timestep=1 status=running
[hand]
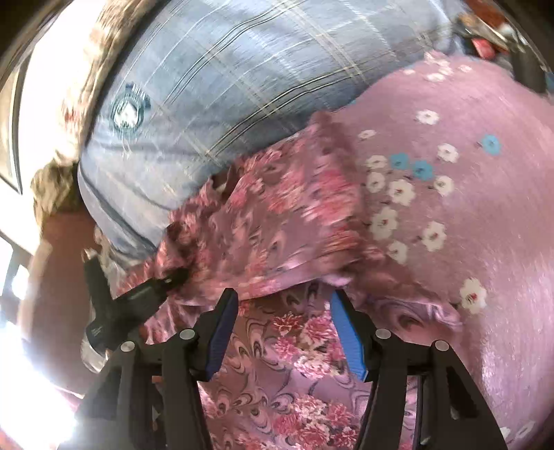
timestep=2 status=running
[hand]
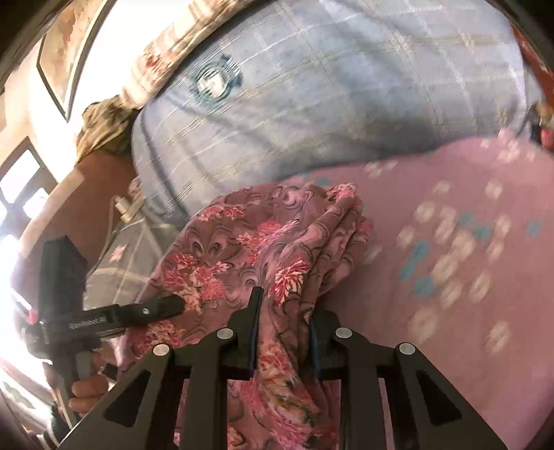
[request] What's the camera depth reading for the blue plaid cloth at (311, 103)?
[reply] 33.5 centimetres
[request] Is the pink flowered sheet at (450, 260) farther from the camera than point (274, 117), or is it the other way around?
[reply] point (274, 117)
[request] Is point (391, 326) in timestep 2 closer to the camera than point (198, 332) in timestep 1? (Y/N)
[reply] N
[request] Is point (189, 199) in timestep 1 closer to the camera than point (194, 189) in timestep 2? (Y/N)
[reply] Y
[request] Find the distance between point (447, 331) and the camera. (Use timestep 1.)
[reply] 8.9 centimetres
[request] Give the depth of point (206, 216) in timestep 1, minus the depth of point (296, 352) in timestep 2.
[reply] 27.2 centimetres
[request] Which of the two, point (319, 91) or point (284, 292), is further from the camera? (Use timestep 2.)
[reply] point (319, 91)
